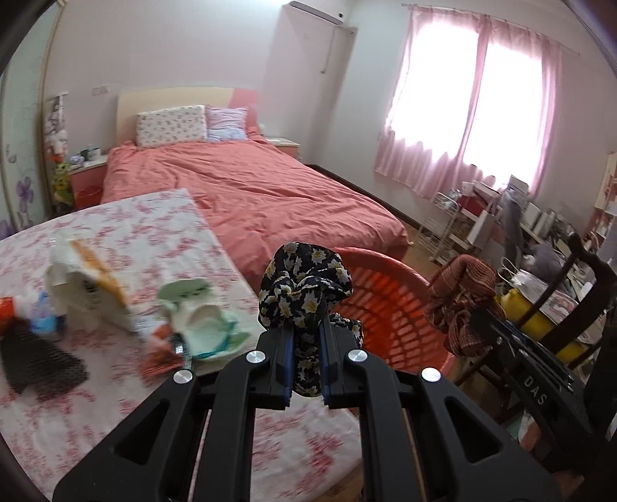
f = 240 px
camera to point (420, 199) distance pls
In m, please.
2.297
How far is point (111, 332) from me, looking through this camera (m)?
0.182
In this picture, how far from the camera is point (282, 262) (m)?
0.131
Of point (342, 274) and point (337, 73), which has the smaller depth?
point (342, 274)
Where along the depth axis is point (362, 243), counting from the camera (m)?
1.045
Camera-to-point (353, 435) range (m)?
0.164
Let me check the distance from point (362, 243) to point (420, 199). In m, please.
1.663
Taking depth into account, what's the distance between point (337, 73) and point (111, 332) (m)?
3.551
